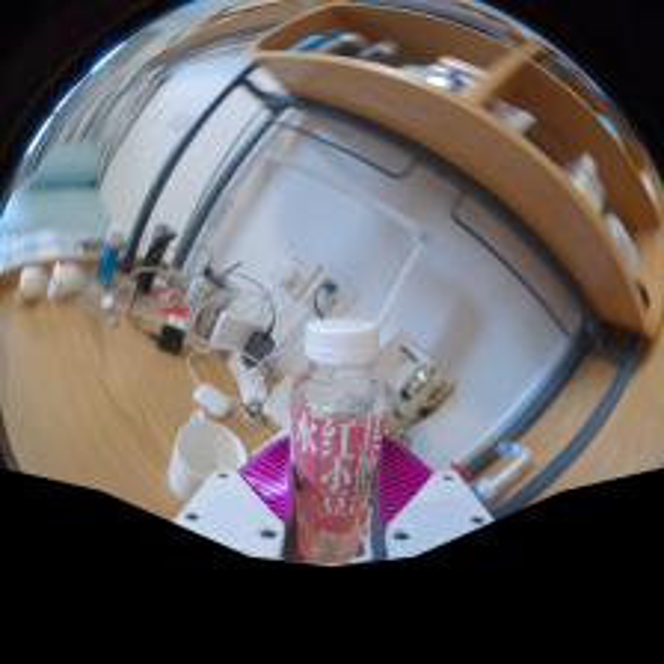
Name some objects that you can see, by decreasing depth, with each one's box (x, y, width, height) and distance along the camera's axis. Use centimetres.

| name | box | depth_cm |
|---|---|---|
| white power adapter | [210, 308, 54, 42] | 43.4 |
| black power adapter | [243, 329, 33, 39] | 43.3 |
| white computer mouse | [193, 382, 38, 36] | 34.8 |
| white mug | [169, 412, 77, 89] | 23.9 |
| white round object | [305, 317, 74, 48] | 10.1 |

